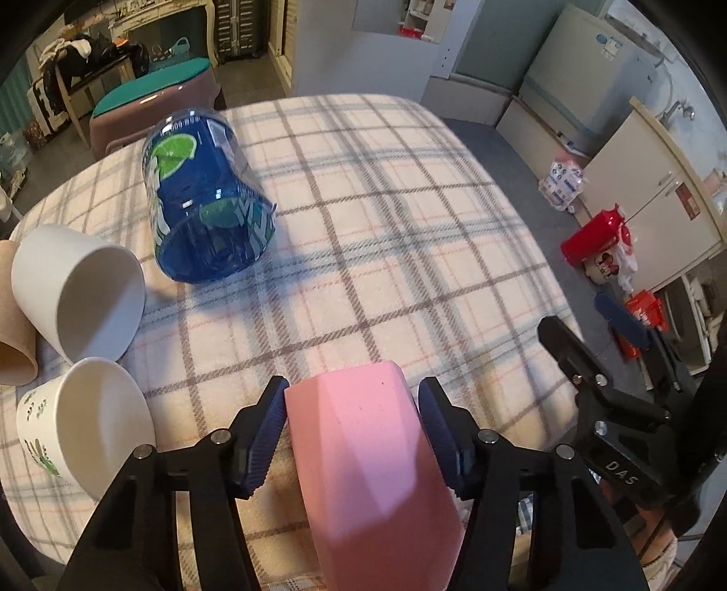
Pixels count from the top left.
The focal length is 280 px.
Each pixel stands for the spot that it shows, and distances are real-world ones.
Give an estimate of the distance between the point at (312, 215) and the point at (377, 104). A rough figure will do. Answer: about 193 millimeters
how far is the point at (325, 248) from the point at (146, 422) in real life
A rough figure will do. Answer: about 153 millimeters
What is the distance between the camera and the point at (546, 324)? A rough figure will do. Answer: about 122 millimeters
Checking: how far is the point at (373, 378) from the point at (546, 324)? A rough figure will do. Answer: about 98 millimeters
Give me the depth of the point at (412, 425). A rough figure will do. Answer: about 95 millimeters
Is it the case that the point at (377, 104) lies farther from the camera than the point at (146, 422)? (Y/N) Answer: Y
Between the point at (312, 215) and the point at (373, 378), which is further from where the shot was taken? Answer: the point at (312, 215)
